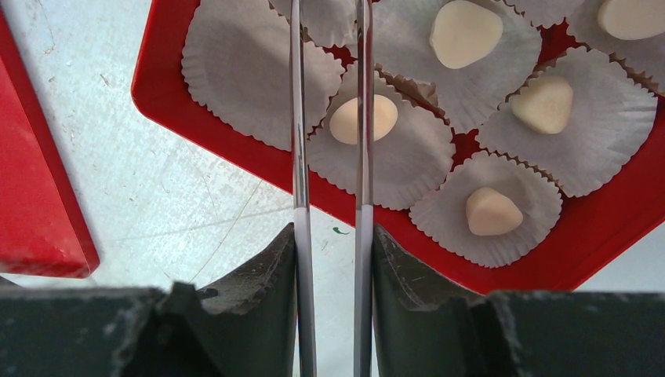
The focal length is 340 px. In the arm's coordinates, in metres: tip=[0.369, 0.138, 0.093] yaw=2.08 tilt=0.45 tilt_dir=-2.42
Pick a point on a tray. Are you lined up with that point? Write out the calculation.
Tray: at (608, 219)
Where the gripper would land: (346, 170)
Gap right in the image: about 0.144 m
Gap up in the image: about -0.014 m
Image right, in the arm's axes = (cos(yaw), sin(yaw)) = (cos(2.08), sin(2.08)) = (-0.487, 0.873)
Image up, in the arm's axes = (-sin(yaw), cos(yaw)) = (-0.873, -0.487)
Move = gap right * image right + gap up * image up = 0.144 * (-0.487, 0.873) + (-0.014) * (-0.873, -0.487) = (-0.058, 0.133) m
Goal = tip + move = (0.369, 0.138) + (-0.058, 0.133) = (0.311, 0.271) m
Distance to move = sqrt((-0.058)^2 + 0.133^2) = 0.145 m
Lined up (within 0.02 m)? 0.145 >= 0.02, so no
